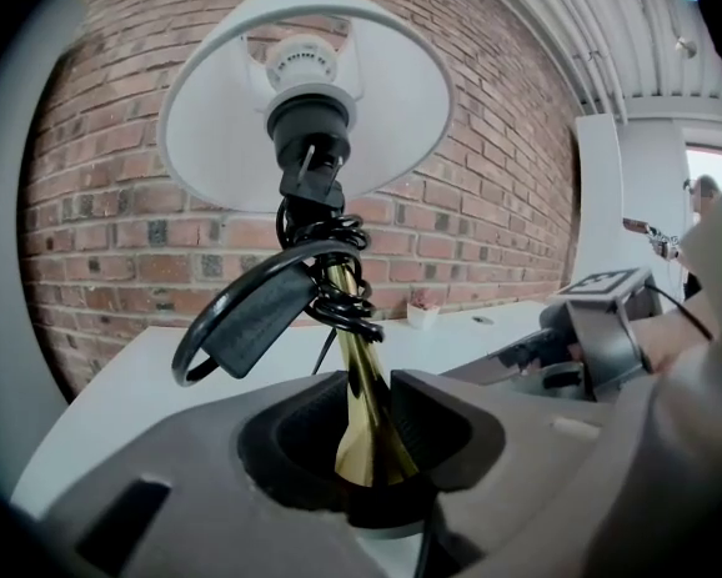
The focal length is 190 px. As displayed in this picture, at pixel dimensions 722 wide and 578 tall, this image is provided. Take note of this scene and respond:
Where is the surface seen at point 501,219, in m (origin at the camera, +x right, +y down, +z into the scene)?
(0.429, -0.212, 0.471)

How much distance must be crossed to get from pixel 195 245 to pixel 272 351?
8.45 inches

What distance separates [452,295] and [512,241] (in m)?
0.324

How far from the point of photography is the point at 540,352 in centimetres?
8.9

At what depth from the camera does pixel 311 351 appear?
0.925ft

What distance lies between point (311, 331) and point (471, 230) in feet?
1.496

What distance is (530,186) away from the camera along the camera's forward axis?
1.622ft

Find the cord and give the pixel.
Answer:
(334, 242)

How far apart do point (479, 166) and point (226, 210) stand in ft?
1.905

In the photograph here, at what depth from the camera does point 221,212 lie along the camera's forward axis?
0.824 ft

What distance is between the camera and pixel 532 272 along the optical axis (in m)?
0.632

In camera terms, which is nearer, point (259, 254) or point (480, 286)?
point (259, 254)

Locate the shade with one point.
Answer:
(307,90)

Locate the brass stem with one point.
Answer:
[350, 340]

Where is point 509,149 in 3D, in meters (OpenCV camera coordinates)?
(0.471, -0.446, 0.413)

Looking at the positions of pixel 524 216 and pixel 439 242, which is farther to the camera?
pixel 524 216

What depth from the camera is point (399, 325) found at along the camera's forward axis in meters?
0.392

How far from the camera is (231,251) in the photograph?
0.900ft

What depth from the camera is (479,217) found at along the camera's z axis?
1.425 feet

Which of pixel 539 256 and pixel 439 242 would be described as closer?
pixel 439 242
